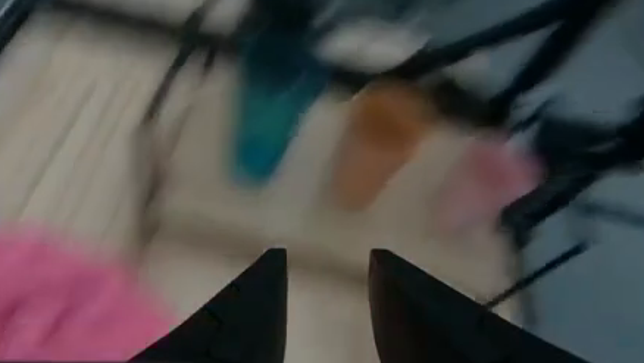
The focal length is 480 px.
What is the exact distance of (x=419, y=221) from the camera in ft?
1.89

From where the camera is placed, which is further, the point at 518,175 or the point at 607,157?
the point at 607,157

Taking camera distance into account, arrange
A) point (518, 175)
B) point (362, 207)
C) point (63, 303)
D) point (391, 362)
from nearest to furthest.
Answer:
1. point (391, 362)
2. point (63, 303)
3. point (518, 175)
4. point (362, 207)

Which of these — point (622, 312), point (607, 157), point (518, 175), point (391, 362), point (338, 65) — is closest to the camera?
point (391, 362)

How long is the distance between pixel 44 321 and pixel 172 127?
0.29 metres

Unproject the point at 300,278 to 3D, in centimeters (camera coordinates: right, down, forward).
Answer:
(-2.5, 11.1, 54.0)

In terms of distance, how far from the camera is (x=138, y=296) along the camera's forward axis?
467mm

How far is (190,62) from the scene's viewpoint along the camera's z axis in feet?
2.24

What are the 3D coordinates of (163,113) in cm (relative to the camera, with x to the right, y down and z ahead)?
(-20.9, -8.9, 61.7)

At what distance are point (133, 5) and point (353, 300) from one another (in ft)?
1.73

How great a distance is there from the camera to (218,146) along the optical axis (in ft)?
1.82

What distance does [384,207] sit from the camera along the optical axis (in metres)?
0.57

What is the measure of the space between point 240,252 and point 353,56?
36.5cm

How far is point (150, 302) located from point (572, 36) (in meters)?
0.62

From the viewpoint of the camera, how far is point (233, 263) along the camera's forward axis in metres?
0.53

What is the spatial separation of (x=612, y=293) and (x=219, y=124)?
123.2 centimetres

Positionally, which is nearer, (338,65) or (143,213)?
(143,213)

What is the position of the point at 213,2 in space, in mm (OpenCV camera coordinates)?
(-169, -278, 735)

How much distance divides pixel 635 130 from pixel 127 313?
0.76 m

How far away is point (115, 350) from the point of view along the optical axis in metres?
0.42

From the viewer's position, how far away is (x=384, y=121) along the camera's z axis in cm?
50.1

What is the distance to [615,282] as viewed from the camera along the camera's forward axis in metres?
1.35
